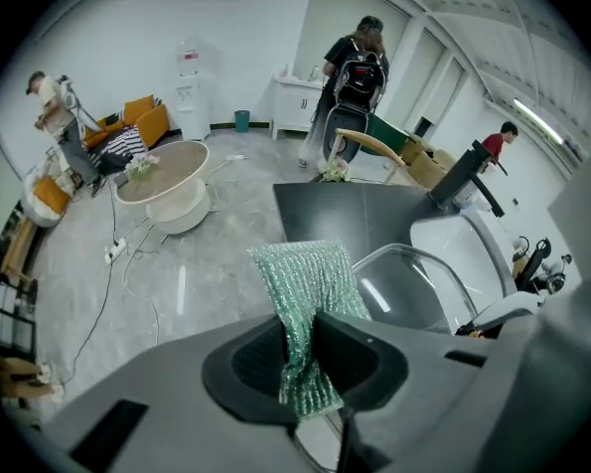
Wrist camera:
### What is the direct line distance between the surface at (224,147) and the surface at (292,177) (cm)? Leave out the unit.
99.5

### For this image, determine the depth of the surface at (167,310). Use cm. Leave out the unit.
67.4

### Does the surface at (292,177) lie beyond 65 centimetres of the camera?
Yep.

### Which one's nearer, the surface at (211,264) or the surface at (284,167)?
surface at (211,264)

### Depth reading at the surface at (214,237) (cm)? Leave out the unit.
97.3

